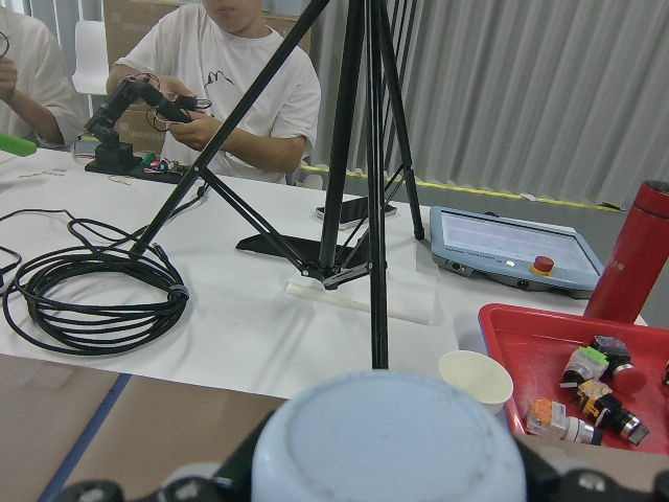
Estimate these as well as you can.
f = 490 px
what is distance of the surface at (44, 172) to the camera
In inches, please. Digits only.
37.9
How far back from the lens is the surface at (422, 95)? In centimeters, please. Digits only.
311.9
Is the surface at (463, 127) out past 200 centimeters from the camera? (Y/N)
Y.
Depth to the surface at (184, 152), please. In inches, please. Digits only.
53.6
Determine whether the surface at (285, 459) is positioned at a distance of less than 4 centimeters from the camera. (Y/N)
N.
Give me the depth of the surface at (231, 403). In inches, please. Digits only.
16.0
